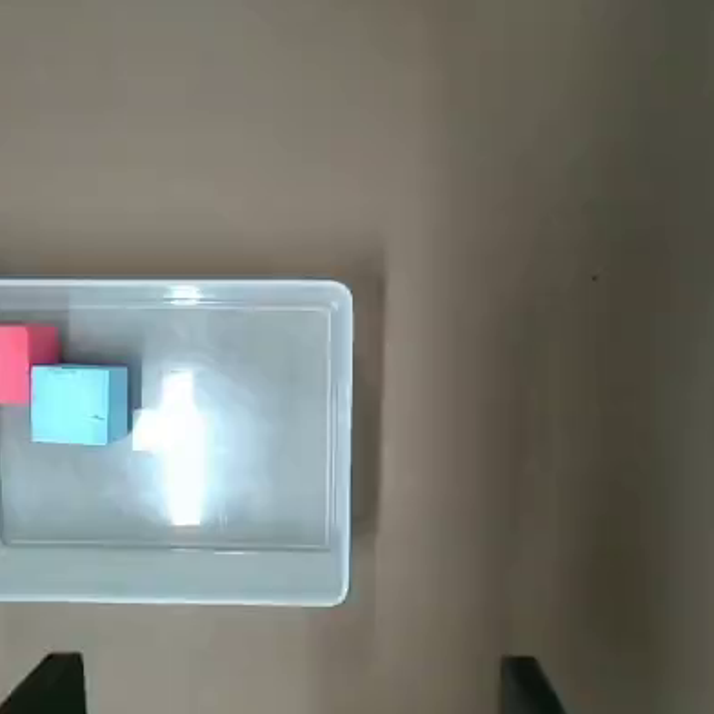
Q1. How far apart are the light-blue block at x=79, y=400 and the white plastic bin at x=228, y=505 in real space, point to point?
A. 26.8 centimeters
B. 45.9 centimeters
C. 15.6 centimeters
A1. C

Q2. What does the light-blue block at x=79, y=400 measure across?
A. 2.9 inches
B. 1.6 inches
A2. A

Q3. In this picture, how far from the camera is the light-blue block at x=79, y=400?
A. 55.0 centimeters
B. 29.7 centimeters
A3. A

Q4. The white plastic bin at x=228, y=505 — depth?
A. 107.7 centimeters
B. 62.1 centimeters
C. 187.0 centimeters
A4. B

